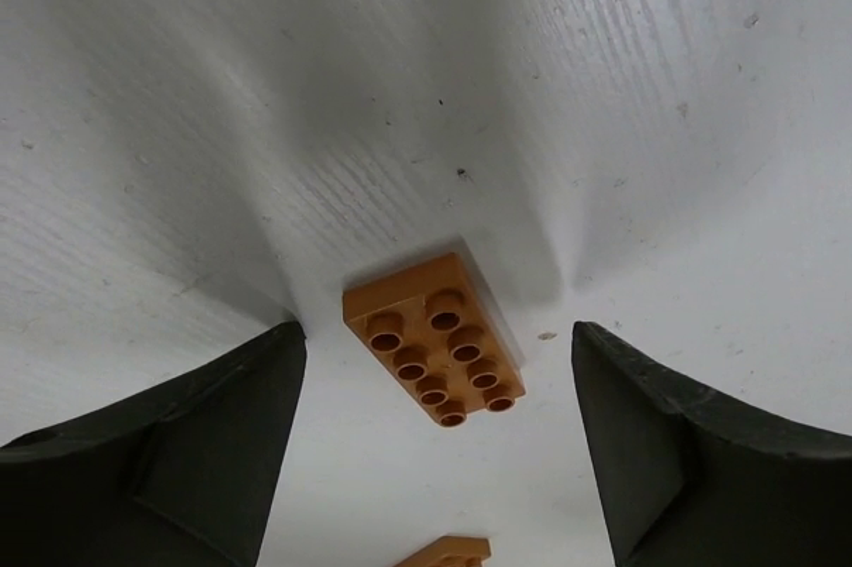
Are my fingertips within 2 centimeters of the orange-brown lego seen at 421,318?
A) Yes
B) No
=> A) Yes
